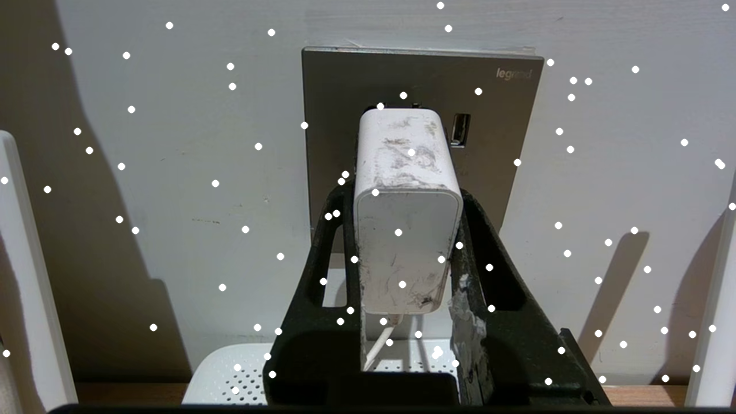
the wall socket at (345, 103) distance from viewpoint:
5.5 inches
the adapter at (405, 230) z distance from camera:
4.2 inches
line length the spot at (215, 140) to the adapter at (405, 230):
3.7 inches
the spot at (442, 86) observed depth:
5.5 inches
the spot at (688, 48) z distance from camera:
5.5 inches
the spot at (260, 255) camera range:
7.2 inches
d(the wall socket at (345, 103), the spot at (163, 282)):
5.2 inches
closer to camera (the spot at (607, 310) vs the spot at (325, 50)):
the spot at (325, 50)
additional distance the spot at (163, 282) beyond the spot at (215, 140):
1.4 inches
